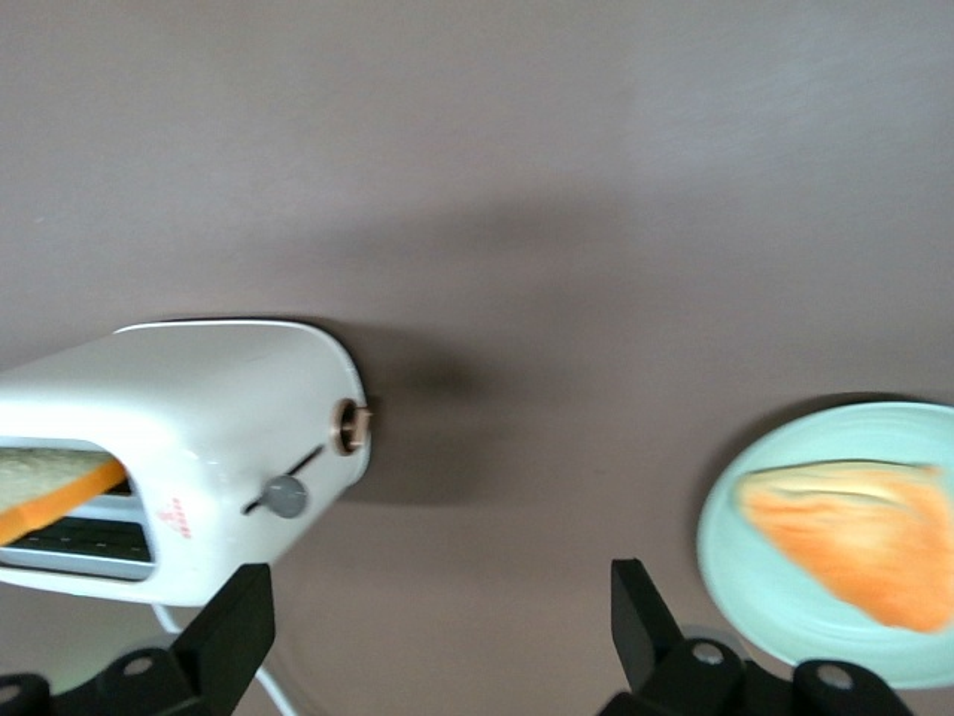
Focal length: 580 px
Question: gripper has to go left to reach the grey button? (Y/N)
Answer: Y

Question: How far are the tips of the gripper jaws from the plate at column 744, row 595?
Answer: approx. 31.8 cm

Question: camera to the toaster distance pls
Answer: approx. 27.8 cm

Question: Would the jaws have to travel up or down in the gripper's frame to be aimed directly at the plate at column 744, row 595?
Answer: down

